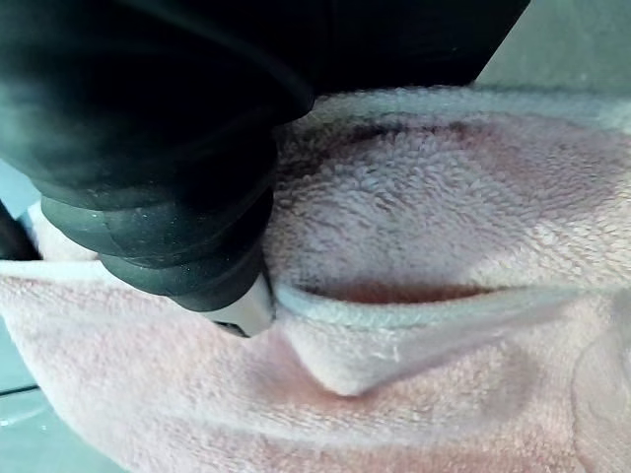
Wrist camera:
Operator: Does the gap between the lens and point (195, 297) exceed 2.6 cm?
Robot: Yes
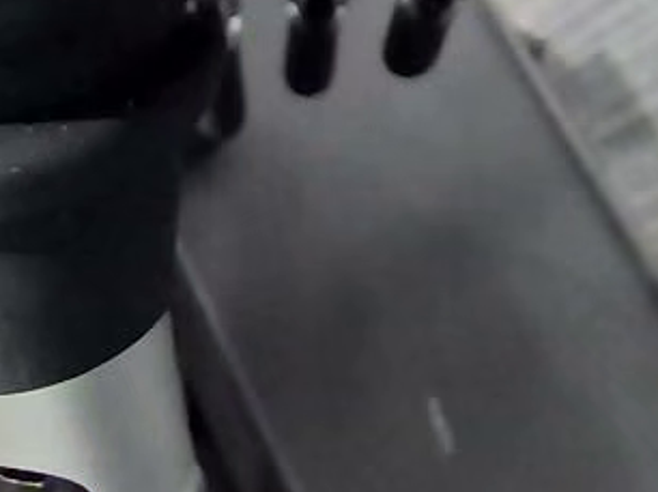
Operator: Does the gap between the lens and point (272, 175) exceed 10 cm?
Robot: Yes
